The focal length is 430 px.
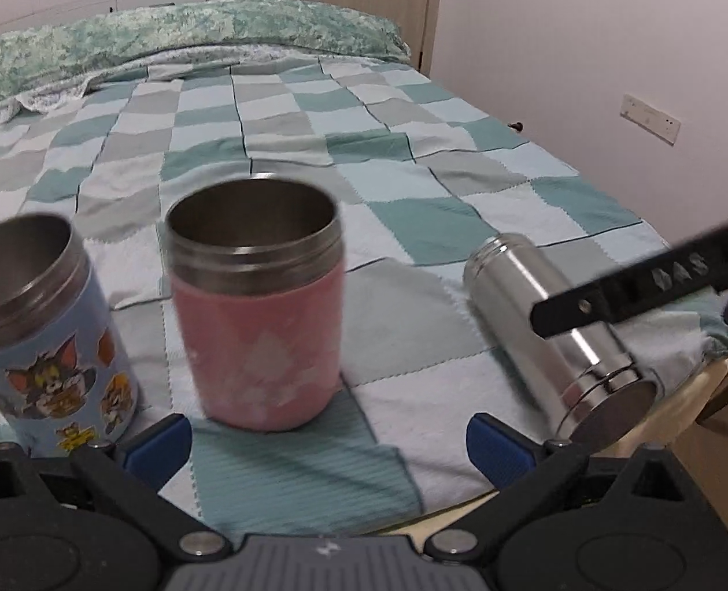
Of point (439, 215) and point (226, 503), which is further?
point (439, 215)

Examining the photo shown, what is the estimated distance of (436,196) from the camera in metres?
0.444

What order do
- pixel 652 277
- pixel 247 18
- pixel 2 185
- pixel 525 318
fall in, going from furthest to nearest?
pixel 247 18
pixel 2 185
pixel 525 318
pixel 652 277

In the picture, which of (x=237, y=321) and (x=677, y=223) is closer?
(x=237, y=321)

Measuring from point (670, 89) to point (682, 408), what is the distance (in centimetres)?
134.6

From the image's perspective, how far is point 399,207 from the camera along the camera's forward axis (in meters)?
0.421

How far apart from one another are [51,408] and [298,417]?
0.122 metres

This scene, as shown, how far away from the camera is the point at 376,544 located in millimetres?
60

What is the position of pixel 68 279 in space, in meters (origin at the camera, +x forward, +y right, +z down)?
(0.146, -0.119, -0.007)

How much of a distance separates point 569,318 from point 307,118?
531 millimetres

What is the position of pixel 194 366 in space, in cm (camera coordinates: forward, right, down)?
(19.4, -8.1, 3.4)

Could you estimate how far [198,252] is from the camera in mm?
152

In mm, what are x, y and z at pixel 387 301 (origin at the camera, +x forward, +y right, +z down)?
(311, 17, 4)

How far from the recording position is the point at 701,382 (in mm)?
283

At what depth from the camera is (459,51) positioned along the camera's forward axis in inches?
79.95

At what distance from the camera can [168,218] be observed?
0.170 metres

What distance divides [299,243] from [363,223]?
23.9 centimetres

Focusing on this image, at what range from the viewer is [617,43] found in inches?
46.57

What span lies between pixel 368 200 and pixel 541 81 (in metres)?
1.632

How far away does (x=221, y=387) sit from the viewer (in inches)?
7.52

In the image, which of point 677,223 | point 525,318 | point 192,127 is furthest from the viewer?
point 677,223

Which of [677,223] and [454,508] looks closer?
[454,508]

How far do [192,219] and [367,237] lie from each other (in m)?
0.203
